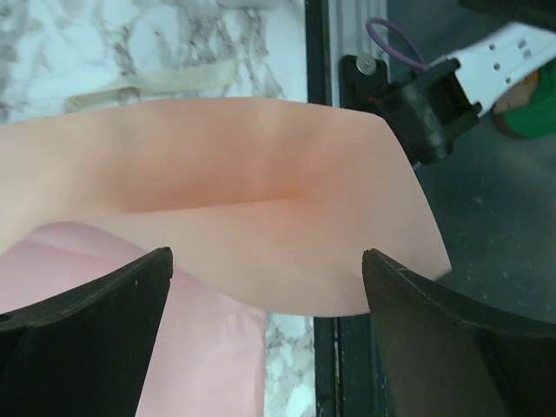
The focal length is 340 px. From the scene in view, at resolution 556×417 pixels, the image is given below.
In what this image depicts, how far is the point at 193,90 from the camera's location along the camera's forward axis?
367mm

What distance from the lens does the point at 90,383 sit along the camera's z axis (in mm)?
86

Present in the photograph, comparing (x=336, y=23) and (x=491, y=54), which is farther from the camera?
(x=336, y=23)

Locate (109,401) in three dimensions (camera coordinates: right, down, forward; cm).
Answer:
(-4.8, 5.3, 9.5)

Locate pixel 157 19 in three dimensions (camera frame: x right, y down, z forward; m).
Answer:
(-0.130, -0.205, 0.357)

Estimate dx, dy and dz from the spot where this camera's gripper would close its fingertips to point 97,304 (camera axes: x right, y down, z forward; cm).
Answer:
(-4.2, 0.5, -6.1)

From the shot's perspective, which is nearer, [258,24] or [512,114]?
[258,24]

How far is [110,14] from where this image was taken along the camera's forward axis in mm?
340

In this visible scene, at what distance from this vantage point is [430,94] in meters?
0.31

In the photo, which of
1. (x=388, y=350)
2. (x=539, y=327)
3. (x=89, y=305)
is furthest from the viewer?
(x=388, y=350)

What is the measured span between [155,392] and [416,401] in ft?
1.06

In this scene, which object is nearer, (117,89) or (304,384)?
(117,89)

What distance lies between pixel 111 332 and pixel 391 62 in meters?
0.48

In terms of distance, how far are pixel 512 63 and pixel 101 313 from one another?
37.7cm

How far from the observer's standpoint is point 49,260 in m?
0.31

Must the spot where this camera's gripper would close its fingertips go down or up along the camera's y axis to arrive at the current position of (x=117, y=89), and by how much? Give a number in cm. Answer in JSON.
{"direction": "up", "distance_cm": 14.3}

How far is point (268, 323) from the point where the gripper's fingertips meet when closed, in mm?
261

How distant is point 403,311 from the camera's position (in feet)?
0.33

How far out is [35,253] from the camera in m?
0.31

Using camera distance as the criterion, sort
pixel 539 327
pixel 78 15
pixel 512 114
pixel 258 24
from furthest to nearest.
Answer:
pixel 512 114
pixel 258 24
pixel 78 15
pixel 539 327

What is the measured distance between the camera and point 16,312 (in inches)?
3.20

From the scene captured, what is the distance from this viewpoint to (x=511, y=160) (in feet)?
1.76

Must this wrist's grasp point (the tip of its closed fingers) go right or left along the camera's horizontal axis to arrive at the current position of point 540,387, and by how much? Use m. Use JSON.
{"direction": "right", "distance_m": 0.047}

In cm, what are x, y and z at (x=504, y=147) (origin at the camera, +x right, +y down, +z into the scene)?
(35.4, -10.3, 53.2)

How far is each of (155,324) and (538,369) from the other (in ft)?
0.39

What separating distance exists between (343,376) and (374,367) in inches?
1.84

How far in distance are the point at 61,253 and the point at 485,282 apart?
0.55 meters
